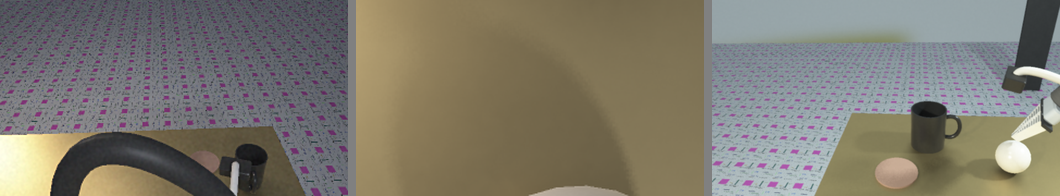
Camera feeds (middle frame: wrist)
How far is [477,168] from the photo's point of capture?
0.633 ft

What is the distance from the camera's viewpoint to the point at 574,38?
20.0cm

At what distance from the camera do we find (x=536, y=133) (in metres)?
0.195

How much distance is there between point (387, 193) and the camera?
7.54 inches

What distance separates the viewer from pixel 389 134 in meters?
0.195
